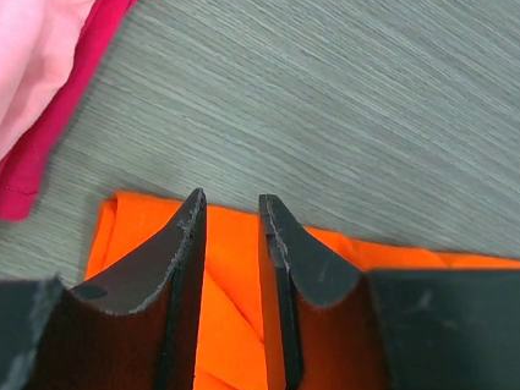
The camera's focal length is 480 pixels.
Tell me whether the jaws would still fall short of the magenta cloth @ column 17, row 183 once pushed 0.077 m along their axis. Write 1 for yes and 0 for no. 0
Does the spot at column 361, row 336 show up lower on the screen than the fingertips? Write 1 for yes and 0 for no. 1.
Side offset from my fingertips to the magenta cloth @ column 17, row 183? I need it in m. 0.096 m left.
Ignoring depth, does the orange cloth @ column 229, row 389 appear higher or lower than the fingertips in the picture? Lower.
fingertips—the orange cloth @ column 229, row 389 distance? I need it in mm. Roughly 148 mm.
